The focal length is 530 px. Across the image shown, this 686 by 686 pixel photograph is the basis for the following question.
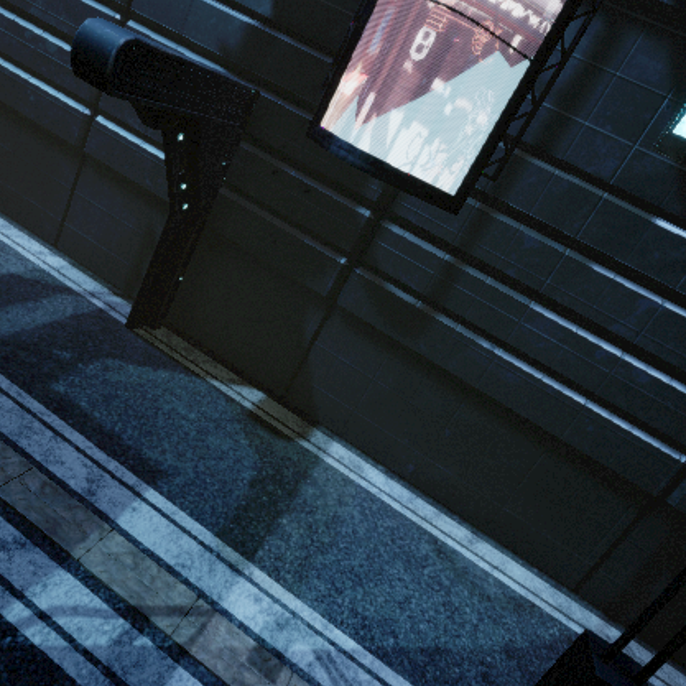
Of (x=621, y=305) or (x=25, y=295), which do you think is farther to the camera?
(x=25, y=295)

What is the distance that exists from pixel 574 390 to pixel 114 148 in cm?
933

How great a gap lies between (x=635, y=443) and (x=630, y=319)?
76.1 inches

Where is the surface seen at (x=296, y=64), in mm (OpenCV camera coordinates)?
(-778, -4663, 8334)

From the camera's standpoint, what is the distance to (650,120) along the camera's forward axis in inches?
294

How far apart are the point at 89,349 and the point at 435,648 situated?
22.2 feet

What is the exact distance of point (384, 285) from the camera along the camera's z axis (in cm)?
898

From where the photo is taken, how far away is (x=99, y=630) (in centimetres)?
525

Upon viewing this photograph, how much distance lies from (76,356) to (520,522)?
7995mm

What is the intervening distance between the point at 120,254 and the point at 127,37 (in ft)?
18.9

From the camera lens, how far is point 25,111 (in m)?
10.0

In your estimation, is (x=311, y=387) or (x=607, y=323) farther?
(x=311, y=387)

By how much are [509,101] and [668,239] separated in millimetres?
2994

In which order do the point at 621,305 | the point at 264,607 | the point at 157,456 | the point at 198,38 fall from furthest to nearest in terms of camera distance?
the point at 198,38 > the point at 621,305 > the point at 157,456 > the point at 264,607

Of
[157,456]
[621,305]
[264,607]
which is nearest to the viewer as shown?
[264,607]

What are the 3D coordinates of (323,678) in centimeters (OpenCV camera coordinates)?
(-24, 358, 611)

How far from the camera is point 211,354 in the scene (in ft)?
34.4

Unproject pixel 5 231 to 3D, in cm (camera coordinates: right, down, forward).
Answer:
(-718, -239, 1058)

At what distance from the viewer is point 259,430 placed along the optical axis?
9183mm

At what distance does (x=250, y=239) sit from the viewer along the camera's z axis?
9.39 meters

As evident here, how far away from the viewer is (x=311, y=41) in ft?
28.1

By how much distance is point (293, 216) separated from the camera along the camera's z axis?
905 centimetres

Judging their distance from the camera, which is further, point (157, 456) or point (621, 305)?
point (621, 305)
